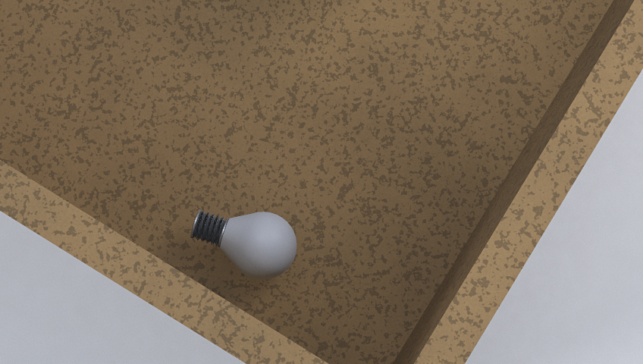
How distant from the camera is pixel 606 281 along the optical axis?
24.45 inches

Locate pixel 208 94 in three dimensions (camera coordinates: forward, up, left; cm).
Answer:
(62.5, 3.4, 4.4)

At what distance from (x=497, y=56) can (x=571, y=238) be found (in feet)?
0.251

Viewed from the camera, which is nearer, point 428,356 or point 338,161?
point 428,356

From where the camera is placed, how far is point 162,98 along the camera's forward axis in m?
0.624

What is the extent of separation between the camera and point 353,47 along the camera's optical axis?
0.627 meters

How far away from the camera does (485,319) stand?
0.500m

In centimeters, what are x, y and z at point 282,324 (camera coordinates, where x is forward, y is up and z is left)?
(61.5, -5.4, 1.5)

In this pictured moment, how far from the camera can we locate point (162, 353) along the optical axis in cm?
61.7

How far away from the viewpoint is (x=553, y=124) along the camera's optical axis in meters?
0.533

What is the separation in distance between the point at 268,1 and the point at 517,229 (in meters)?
0.173

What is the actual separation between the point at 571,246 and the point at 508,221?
0.414 feet

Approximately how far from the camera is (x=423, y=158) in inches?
24.51

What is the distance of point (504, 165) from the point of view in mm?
623

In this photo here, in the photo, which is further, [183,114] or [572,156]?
[183,114]

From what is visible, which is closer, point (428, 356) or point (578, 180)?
point (428, 356)

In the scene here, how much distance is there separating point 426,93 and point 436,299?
0.282ft
